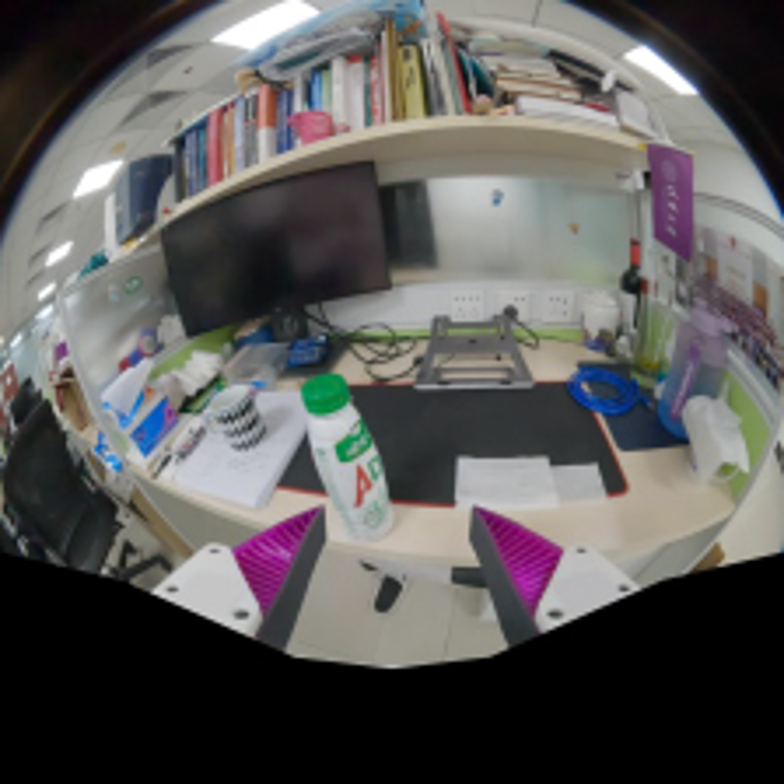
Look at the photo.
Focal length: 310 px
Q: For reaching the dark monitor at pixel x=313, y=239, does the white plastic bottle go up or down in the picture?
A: Up
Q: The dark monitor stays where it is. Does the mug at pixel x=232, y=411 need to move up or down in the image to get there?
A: Up
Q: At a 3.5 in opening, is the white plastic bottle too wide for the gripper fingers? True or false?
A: False
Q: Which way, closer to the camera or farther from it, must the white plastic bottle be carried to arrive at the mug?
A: Farther
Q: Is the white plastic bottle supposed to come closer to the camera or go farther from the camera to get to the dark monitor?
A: Farther
